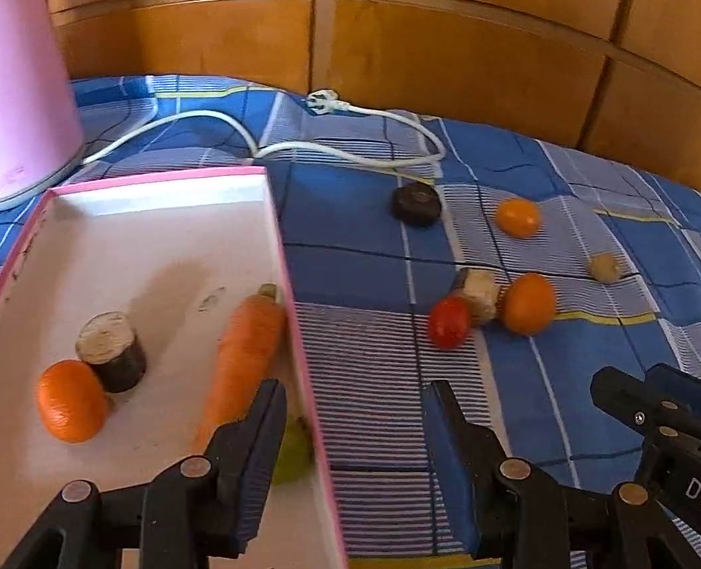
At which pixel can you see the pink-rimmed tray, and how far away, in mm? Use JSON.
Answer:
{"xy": [294, 352], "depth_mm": 190}

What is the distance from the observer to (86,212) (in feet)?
0.897

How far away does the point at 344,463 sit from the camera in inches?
6.87

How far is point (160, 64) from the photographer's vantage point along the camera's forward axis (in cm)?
41.6

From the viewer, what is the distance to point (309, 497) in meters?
0.159

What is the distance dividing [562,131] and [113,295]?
56.4 centimetres

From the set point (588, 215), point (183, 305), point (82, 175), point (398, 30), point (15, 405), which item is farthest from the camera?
point (398, 30)

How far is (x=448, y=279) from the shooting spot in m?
0.276

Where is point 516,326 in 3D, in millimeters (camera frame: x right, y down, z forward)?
(102, 26, 236)

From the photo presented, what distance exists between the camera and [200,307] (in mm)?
229

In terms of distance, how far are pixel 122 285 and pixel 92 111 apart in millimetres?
349

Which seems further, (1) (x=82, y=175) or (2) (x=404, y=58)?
(2) (x=404, y=58)

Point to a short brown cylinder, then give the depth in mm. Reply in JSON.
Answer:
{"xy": [111, 352], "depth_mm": 169}

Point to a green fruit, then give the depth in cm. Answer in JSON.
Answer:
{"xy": [294, 455], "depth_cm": 15.2}

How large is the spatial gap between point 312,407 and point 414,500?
2.49 inches

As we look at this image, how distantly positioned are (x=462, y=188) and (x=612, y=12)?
35.6 cm

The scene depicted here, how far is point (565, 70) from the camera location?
426 millimetres

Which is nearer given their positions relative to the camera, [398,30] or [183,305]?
[183,305]

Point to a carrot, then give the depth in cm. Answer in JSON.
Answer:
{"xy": [243, 361], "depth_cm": 17.8}

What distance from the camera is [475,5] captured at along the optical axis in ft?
1.246

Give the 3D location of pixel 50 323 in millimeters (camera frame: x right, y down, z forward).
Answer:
(-186, 24, 202)
